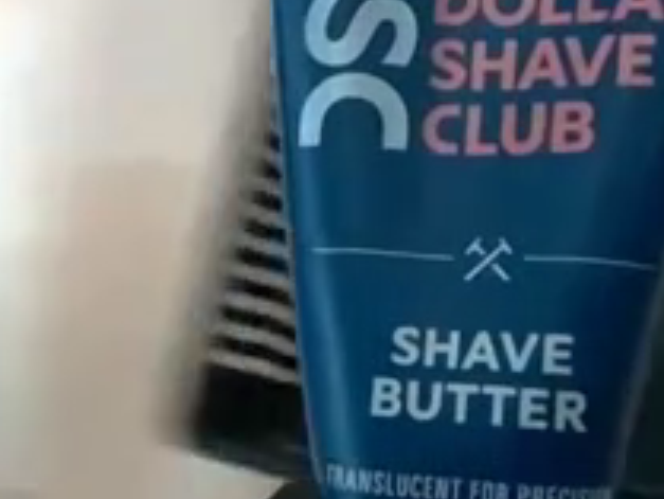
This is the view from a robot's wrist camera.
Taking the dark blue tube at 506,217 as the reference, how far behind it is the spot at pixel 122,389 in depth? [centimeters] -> Approximately 20.2 centimeters
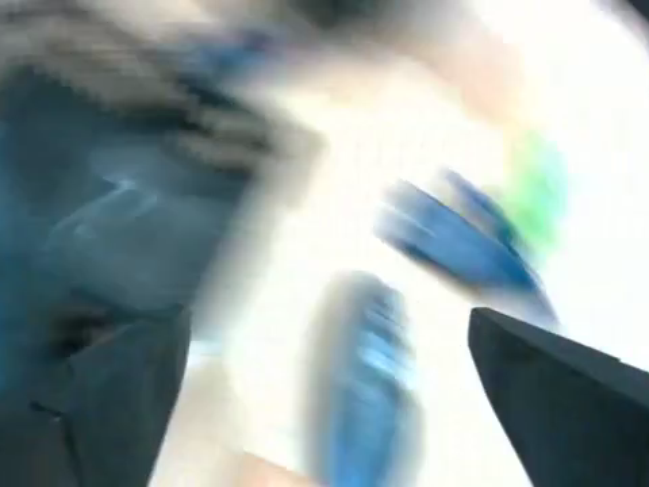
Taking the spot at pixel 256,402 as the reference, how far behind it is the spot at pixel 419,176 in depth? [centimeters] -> Approximately 8.6 centimeters
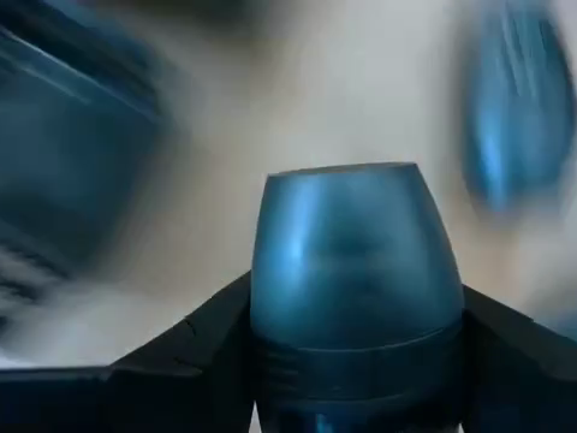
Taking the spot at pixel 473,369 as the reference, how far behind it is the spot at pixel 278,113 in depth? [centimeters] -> Approximately 12.3 centimeters
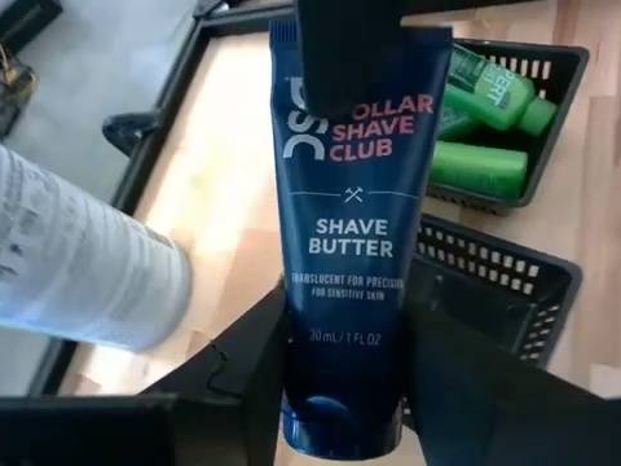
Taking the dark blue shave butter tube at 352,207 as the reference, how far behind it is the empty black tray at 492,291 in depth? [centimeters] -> Approximately 18.2 centimeters
